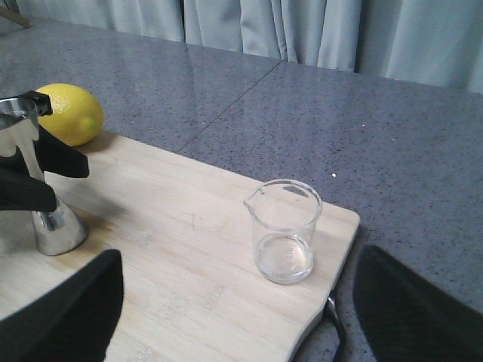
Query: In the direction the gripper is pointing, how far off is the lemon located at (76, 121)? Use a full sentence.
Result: Along where the gripper points, the separation between its tips and the lemon located at (76, 121) is 27.2 centimeters.
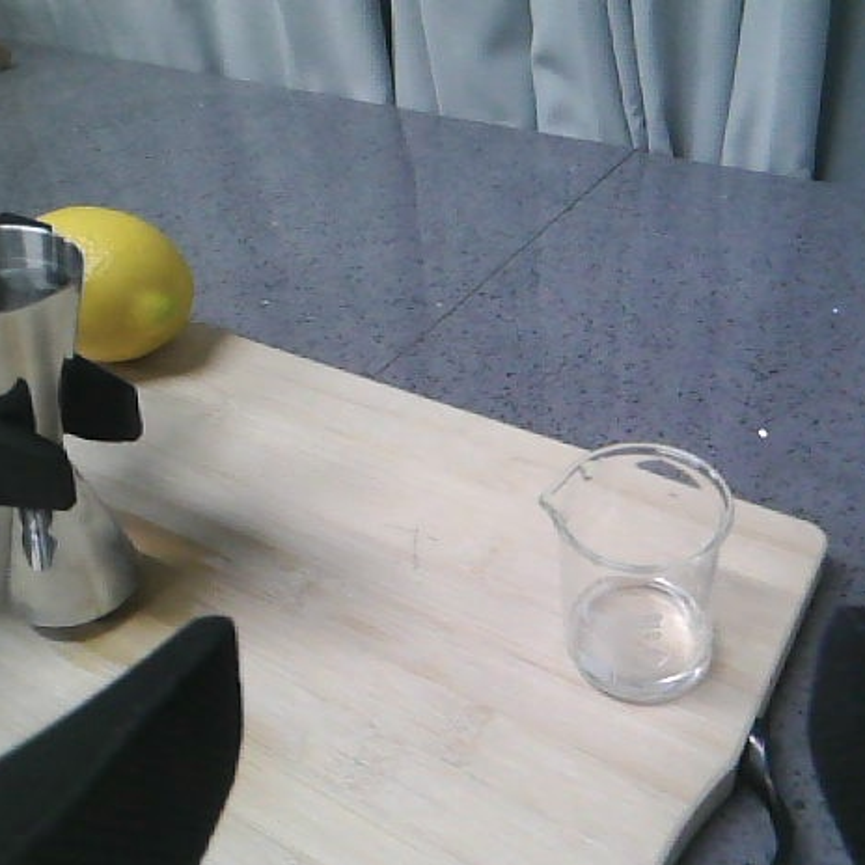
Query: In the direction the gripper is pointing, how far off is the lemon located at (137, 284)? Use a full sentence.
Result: Along where the gripper points, the separation between its tips and the lemon located at (137, 284) is 27.6 centimeters.
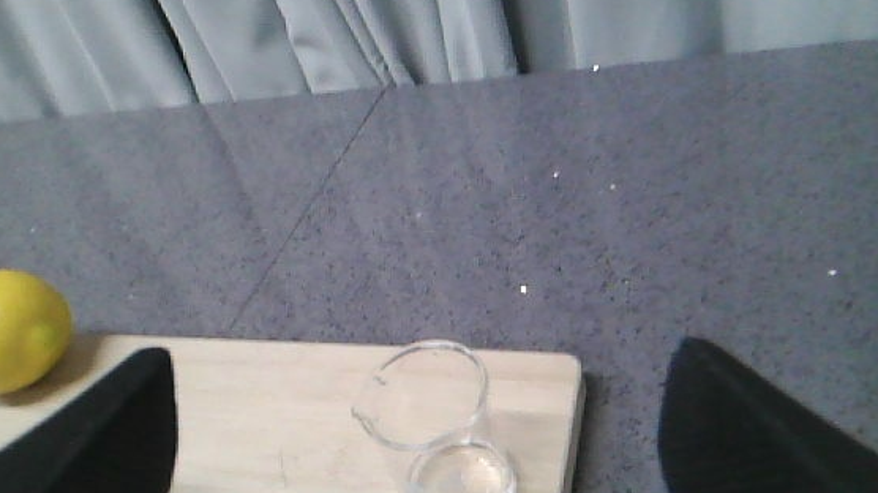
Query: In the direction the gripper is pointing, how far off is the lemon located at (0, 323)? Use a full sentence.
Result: Along where the gripper points, the separation between its tips and the lemon located at (0, 323) is 25.7 centimeters.
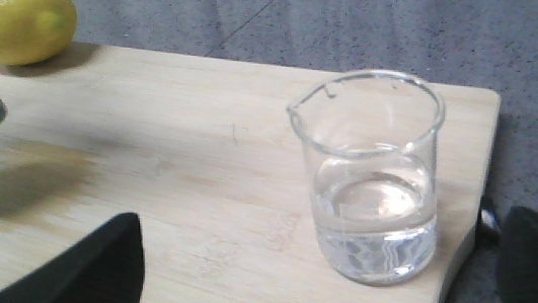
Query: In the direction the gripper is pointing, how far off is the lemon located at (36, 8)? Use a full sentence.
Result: Along where the gripper points, the separation between its tips and the lemon located at (36, 8) is 22.3 centimeters.
